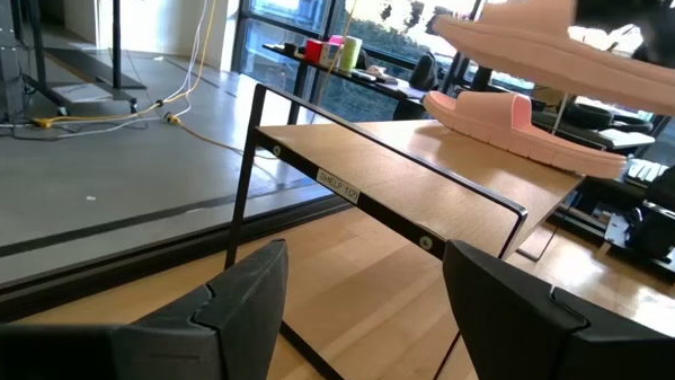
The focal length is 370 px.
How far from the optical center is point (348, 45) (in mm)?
2467

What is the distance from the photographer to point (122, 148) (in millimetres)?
2396

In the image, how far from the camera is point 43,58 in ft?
8.597

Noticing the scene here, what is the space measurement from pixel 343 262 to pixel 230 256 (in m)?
0.152

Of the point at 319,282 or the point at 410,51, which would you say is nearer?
the point at 319,282

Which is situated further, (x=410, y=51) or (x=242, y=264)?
(x=410, y=51)

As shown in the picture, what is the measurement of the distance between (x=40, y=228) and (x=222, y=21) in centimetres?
419.2

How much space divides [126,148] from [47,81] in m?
1.063

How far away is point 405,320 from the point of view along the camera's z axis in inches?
13.42

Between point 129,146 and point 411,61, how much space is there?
8.456 feet

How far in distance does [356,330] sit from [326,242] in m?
0.129

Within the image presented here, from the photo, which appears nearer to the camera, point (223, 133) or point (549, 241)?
point (549, 241)

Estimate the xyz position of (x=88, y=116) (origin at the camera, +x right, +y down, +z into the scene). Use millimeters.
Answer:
(-1839, -541, 2650)

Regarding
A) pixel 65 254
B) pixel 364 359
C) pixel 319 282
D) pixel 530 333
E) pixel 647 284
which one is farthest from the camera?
pixel 65 254

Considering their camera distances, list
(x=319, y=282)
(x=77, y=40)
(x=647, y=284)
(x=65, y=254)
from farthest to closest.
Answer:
1. (x=77, y=40)
2. (x=65, y=254)
3. (x=647, y=284)
4. (x=319, y=282)

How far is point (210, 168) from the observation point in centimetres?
248.2

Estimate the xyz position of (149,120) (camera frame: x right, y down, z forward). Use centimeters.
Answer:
(-153.7, -57.0, 294.8)

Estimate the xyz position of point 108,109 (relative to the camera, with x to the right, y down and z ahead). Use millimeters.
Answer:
(-1785, -624, 2806)

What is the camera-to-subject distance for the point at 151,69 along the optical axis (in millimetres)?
4189

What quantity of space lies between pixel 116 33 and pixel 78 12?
179.7 cm

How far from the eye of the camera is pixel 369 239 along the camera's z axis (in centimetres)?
45.5

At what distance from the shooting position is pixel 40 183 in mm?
1835

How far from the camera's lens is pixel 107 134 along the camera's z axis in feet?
8.285
